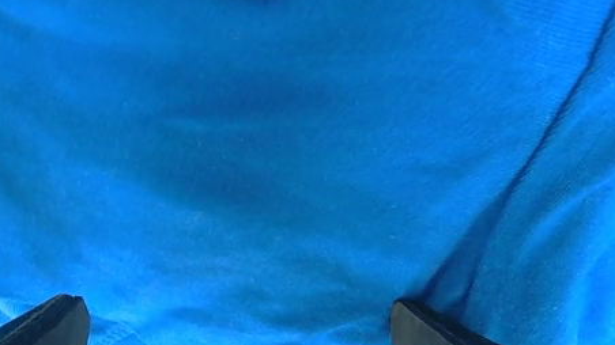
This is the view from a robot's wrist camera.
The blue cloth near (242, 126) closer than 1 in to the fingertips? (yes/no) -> no
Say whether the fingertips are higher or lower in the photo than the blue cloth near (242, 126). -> lower
